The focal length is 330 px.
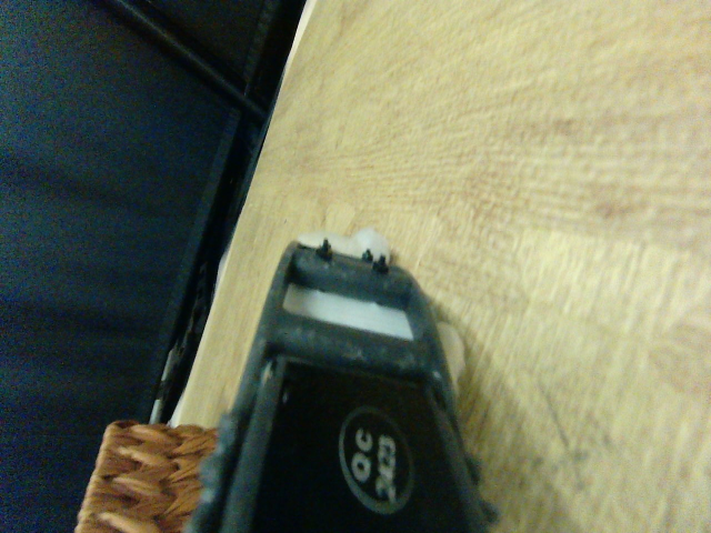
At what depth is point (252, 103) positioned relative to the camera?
19.44 inches

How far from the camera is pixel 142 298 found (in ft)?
1.552

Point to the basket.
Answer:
[139,479]

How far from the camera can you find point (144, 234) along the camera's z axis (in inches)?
18.35

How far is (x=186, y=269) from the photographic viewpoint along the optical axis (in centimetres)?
49.3
